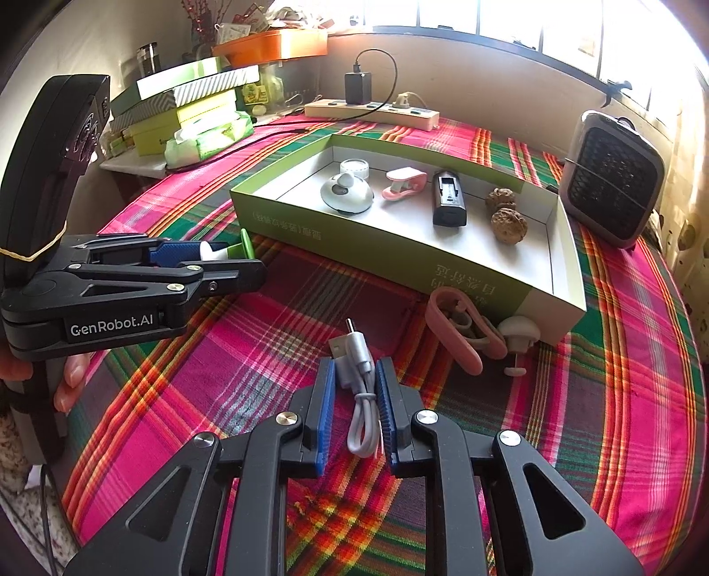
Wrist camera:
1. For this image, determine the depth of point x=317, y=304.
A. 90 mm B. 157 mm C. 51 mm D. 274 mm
B
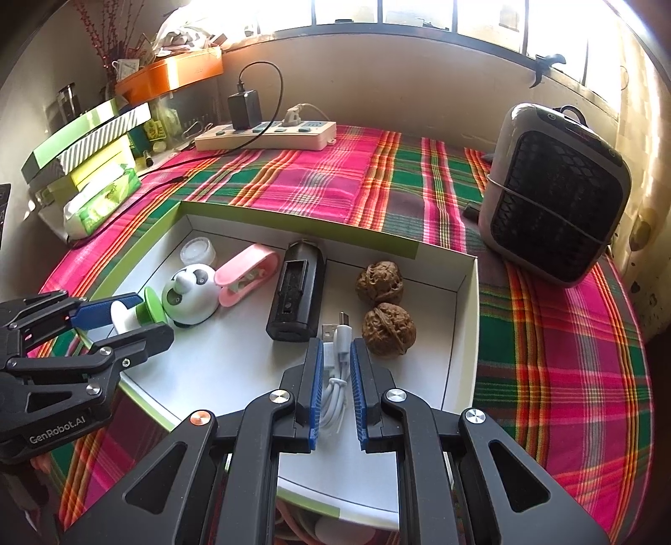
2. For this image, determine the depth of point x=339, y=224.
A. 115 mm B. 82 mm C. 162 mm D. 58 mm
C
